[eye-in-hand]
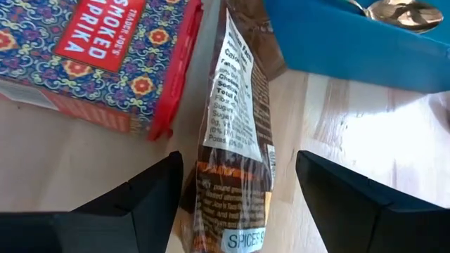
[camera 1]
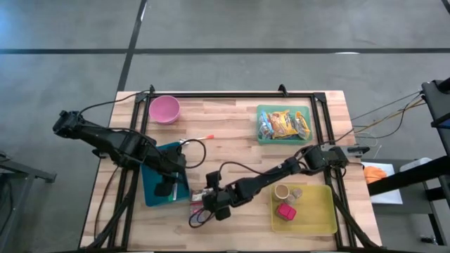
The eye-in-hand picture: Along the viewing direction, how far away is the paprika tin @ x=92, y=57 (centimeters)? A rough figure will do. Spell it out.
eight centimetres
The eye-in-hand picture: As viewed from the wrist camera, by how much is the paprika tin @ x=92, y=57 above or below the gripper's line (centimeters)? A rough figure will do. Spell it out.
five centimetres up
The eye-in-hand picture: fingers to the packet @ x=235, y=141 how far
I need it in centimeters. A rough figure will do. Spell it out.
two centimetres
